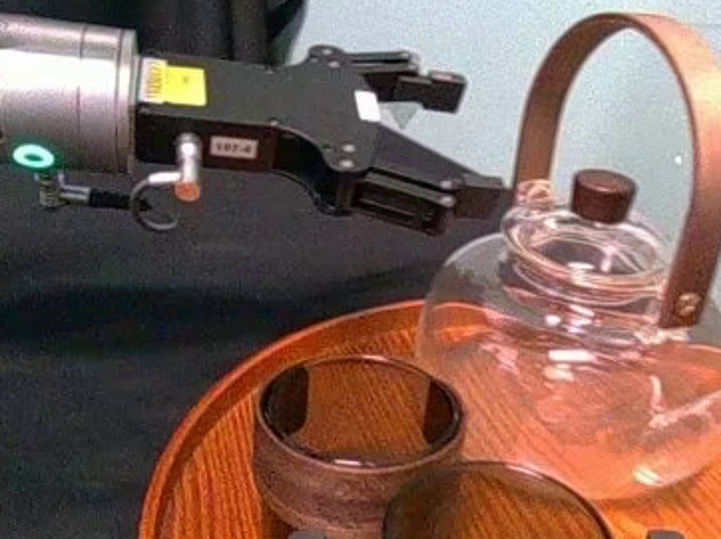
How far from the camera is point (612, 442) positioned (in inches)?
11.33

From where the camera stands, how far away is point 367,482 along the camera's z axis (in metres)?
0.24

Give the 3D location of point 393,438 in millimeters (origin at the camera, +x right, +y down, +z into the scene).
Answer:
(13, 66, 301)

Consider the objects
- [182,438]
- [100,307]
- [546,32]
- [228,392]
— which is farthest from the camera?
[546,32]

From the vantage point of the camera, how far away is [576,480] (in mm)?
297

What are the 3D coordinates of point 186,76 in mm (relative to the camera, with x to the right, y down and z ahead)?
(-70, -79, 338)

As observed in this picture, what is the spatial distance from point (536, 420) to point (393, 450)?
0.187 feet

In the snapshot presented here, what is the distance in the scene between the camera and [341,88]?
0.36 meters

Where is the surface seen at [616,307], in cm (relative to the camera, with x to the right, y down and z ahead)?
(9.8, 1.4, 29.1)

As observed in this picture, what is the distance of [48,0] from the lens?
89.2cm

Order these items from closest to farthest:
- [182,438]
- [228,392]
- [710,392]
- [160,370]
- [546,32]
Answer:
[710,392], [182,438], [228,392], [160,370], [546,32]

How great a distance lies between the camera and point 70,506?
308 mm

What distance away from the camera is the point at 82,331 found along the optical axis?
0.43m

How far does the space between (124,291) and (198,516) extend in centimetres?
20.4

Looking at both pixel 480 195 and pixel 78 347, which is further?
pixel 78 347

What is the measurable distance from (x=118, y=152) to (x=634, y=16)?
0.662 feet

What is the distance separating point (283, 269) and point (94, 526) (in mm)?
237

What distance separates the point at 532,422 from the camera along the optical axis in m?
0.30

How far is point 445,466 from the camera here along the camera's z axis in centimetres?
24.5

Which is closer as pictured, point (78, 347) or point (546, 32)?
point (78, 347)

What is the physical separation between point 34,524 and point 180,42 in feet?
2.53

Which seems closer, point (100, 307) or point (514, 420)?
point (514, 420)

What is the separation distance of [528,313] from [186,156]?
0.482 feet
